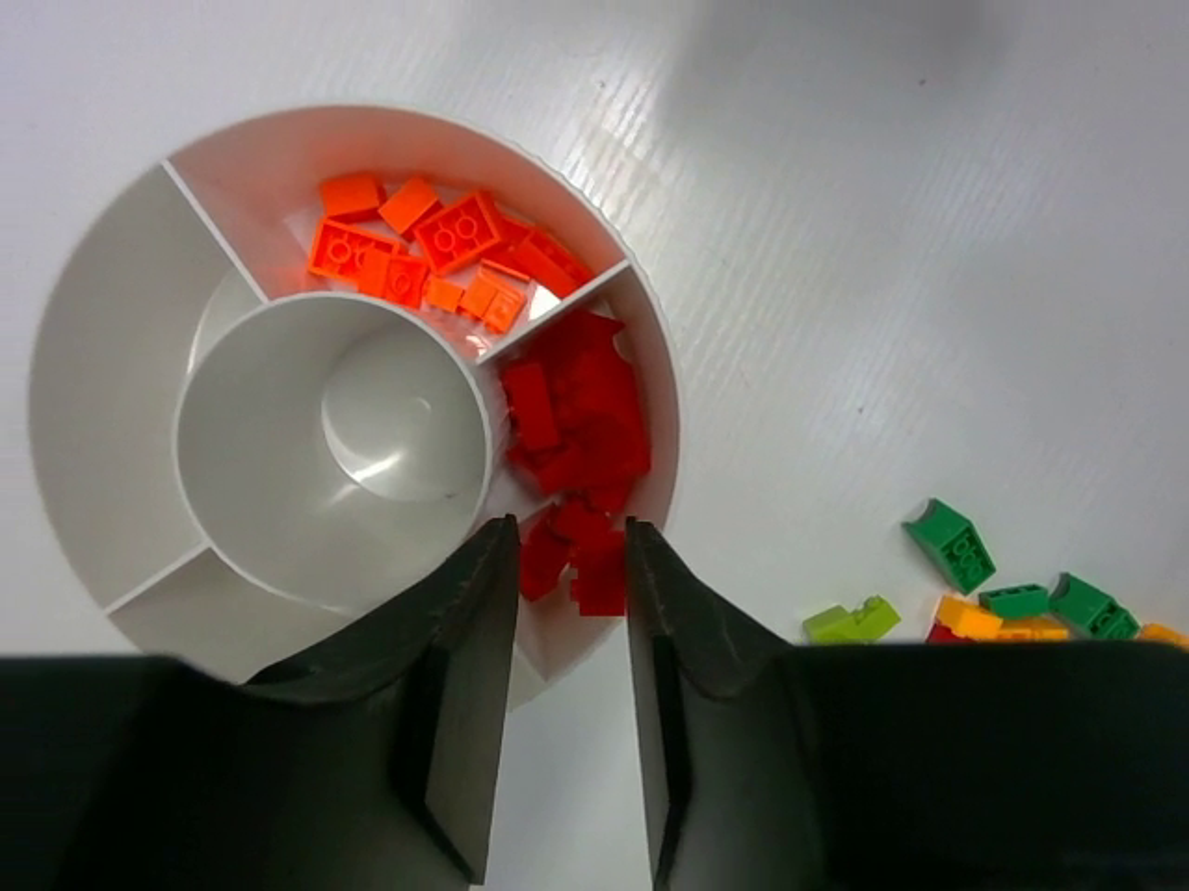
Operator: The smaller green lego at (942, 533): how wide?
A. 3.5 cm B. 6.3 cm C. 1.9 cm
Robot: C. 1.9 cm
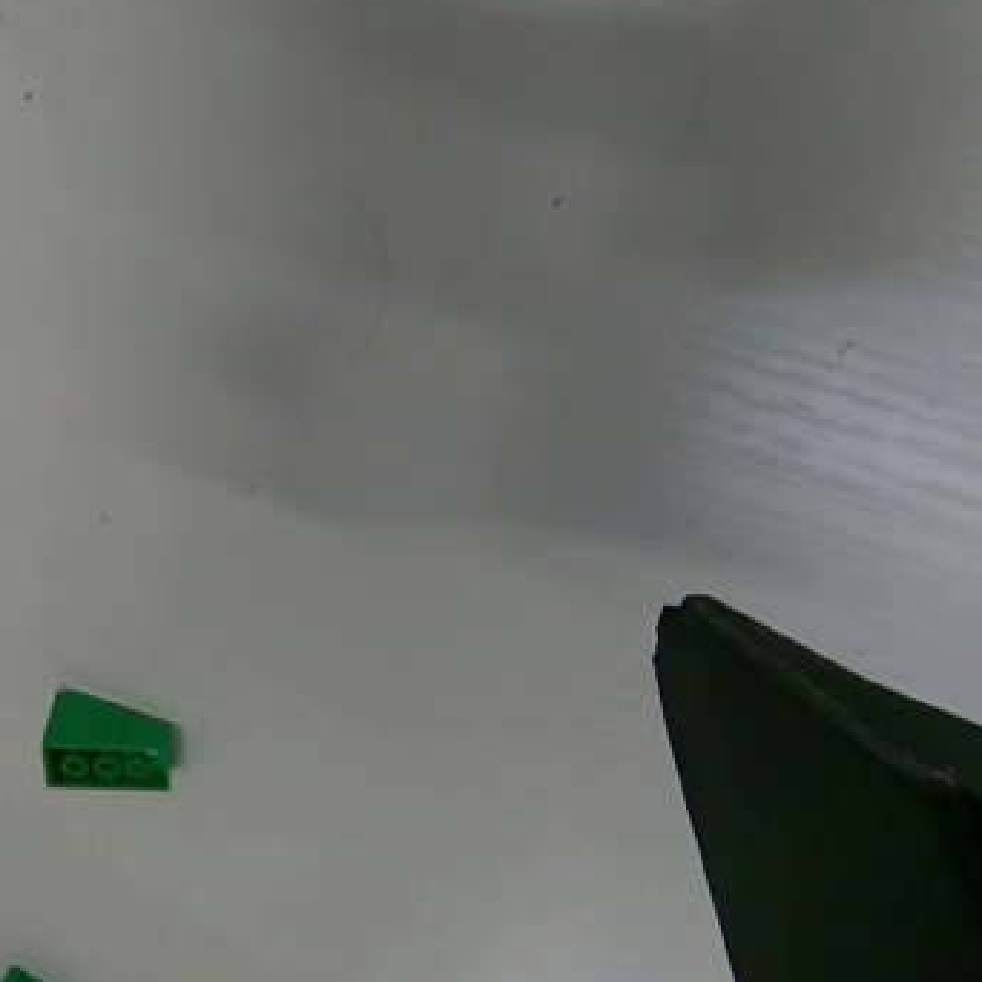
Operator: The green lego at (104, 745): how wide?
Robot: 2.1 cm
